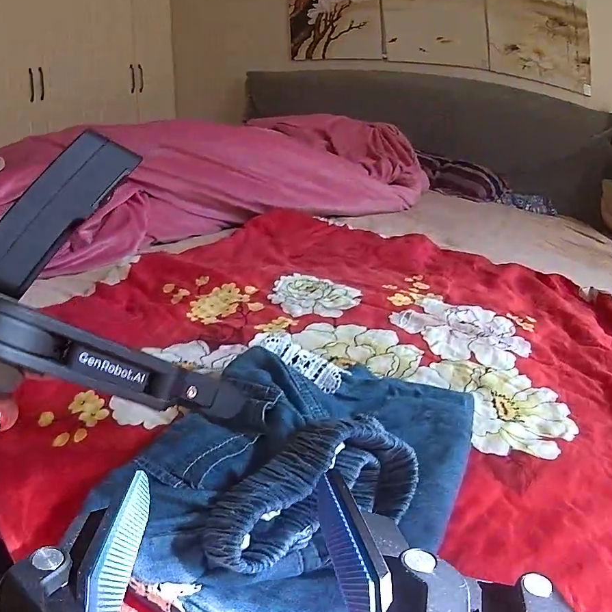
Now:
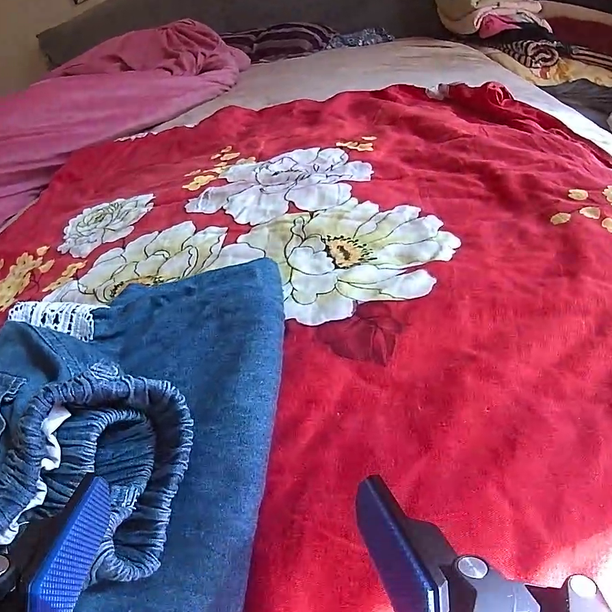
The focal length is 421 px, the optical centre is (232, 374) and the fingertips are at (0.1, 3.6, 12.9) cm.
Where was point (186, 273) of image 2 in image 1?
[390, 374]
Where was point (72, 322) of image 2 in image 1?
[319, 373]
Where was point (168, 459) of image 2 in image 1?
[392, 501]
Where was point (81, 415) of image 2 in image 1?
[350, 448]
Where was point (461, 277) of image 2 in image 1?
[576, 455]
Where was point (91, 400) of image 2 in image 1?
[367, 442]
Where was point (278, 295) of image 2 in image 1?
[471, 423]
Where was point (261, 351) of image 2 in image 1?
[460, 456]
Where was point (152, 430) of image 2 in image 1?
[378, 478]
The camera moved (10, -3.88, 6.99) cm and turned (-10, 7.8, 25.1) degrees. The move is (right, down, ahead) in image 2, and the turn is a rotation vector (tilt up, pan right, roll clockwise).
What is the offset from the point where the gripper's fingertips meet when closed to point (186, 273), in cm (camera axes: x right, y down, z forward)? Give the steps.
In image 1: (390, 374)
Lens distortion: too large to triangulate
Depth by eye: about 29.6 cm
Right of the camera = (x - centre x) * depth / focal length = (186 - 232) * 29.6 / 421 = -3.2 cm
Down from the camera = (y - centre y) * depth / focal length = (273 - 374) * 29.6 / 421 = -7.1 cm
From the fingertips = (right, down, depth) - fingertips = (-3.2, -7.1, 29.6) - (0.1, 3.6, 12.9) = (-3.3, -10.7, 16.7) cm
If I closed now, would that point be between the fingertips? no
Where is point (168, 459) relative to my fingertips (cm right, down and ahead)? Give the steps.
In image 1: (392, 501)
Lens distortion: too large to triangulate
Depth by eye: about 16.3 cm
Right of the camera = (x - centre x) * depth / focal length = (168 - 232) * 16.3 / 421 = -2.5 cm
Down from the camera = (y - centre y) * depth / focal length = (459 - 374) * 16.3 / 421 = 3.3 cm
From the fingertips = (right, down, depth) - fingertips = (-2.5, 3.3, 16.3) - (0.1, 3.6, 12.9) = (-2.6, -0.3, 3.4) cm
If I closed now, would that point be between the fingertips? no
